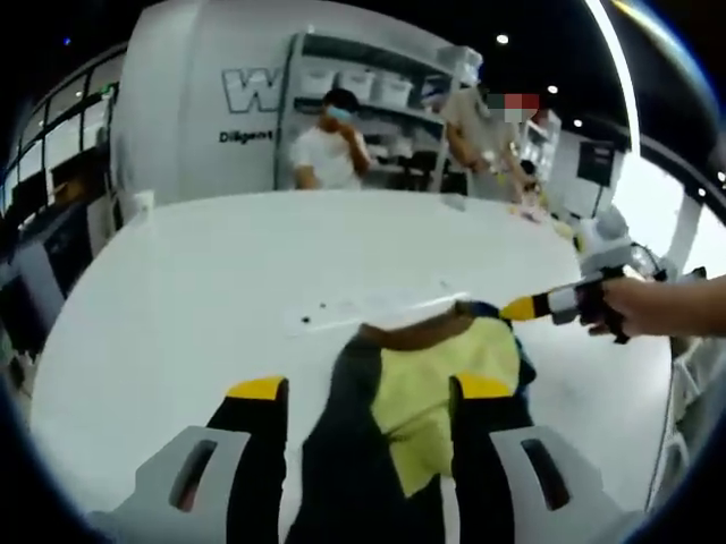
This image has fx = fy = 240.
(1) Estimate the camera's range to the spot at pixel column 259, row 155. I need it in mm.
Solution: Its depth is about 2037 mm.
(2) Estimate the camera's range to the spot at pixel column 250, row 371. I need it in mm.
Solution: Its depth is about 233 mm.
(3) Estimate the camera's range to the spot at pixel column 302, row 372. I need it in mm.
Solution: Its depth is about 254 mm.
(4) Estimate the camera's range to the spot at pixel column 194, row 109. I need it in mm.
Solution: Its depth is about 1383 mm.
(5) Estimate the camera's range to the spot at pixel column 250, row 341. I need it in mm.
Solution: Its depth is about 273 mm.
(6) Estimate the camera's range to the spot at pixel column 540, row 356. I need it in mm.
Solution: Its depth is about 362 mm.
